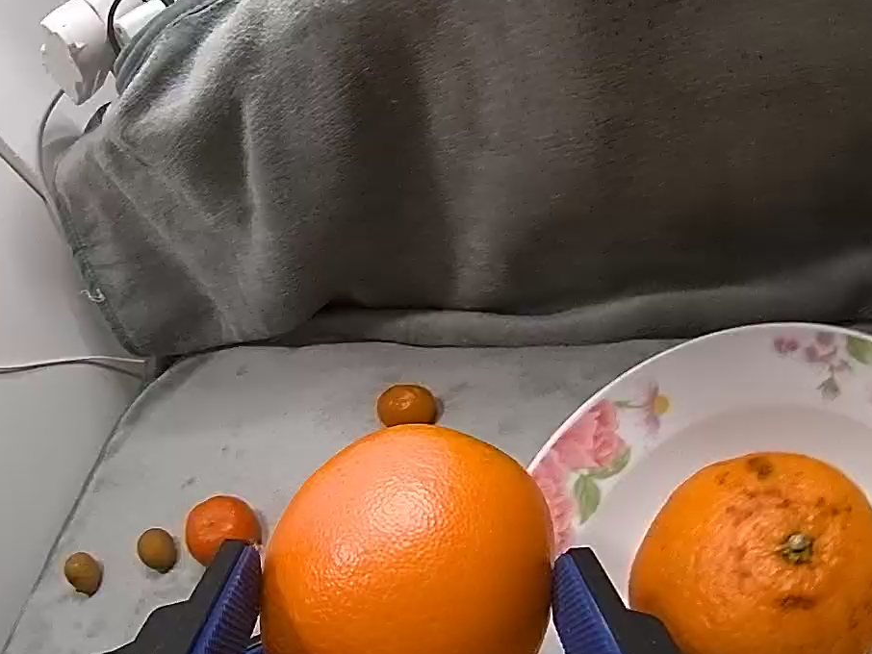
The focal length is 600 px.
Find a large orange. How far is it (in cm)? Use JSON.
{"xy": [409, 559], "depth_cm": 10.5}
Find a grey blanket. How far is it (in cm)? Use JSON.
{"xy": [709, 63], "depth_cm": 13.6}
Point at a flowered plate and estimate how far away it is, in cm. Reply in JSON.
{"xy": [842, 398], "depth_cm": 15.6}
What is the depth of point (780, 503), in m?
0.118
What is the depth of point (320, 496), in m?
0.120
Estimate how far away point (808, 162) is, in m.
0.147
